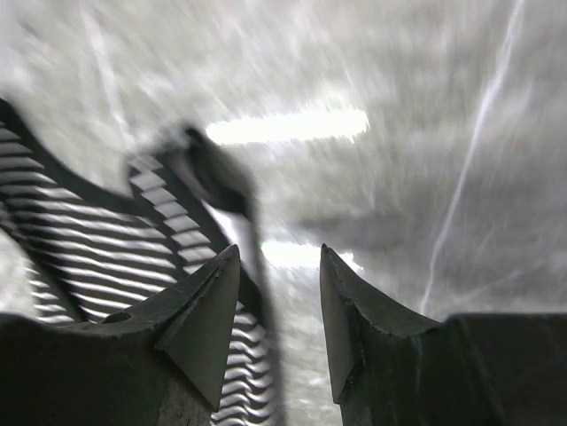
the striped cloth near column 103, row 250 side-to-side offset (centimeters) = left by 12
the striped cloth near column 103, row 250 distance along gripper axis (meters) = 0.04
